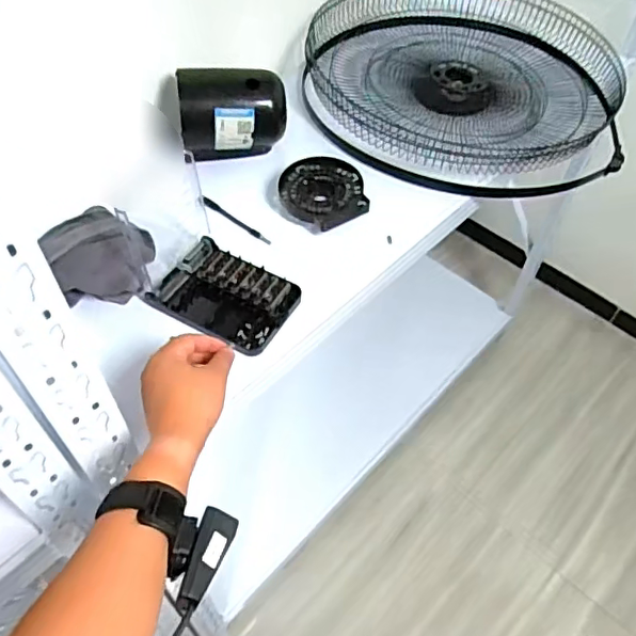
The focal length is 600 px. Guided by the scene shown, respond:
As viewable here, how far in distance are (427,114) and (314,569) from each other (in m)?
1.04

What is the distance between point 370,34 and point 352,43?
0.04m

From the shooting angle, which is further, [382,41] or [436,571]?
[436,571]

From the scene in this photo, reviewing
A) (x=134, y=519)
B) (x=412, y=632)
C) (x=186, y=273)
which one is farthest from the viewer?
(x=412, y=632)

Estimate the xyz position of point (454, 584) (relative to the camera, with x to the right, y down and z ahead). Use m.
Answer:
(0.319, 0.624, 1.405)

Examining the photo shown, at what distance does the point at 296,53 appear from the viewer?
103.5 cm

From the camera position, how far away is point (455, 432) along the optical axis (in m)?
1.63

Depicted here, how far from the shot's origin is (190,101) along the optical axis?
0.80 metres

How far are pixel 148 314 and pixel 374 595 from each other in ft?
3.10

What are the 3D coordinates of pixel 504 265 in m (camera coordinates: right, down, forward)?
(0.587, -0.167, 1.891)

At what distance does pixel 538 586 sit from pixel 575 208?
43.79 inches

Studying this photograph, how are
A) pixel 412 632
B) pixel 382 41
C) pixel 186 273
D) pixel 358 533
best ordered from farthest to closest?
1. pixel 358 533
2. pixel 412 632
3. pixel 382 41
4. pixel 186 273

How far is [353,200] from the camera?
0.81m

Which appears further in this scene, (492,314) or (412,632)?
(492,314)

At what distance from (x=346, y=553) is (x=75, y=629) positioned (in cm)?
115.8

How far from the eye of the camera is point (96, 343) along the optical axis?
74.2 cm

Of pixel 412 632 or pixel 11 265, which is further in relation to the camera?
pixel 412 632

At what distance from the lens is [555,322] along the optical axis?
6.074ft

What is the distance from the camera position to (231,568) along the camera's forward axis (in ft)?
4.12

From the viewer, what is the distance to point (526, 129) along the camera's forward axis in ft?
3.19

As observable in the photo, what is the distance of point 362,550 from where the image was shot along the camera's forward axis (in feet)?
4.74

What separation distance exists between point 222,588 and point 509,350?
1.05 metres

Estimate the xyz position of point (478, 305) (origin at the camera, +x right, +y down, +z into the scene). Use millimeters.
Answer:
(466, -36, 1739)
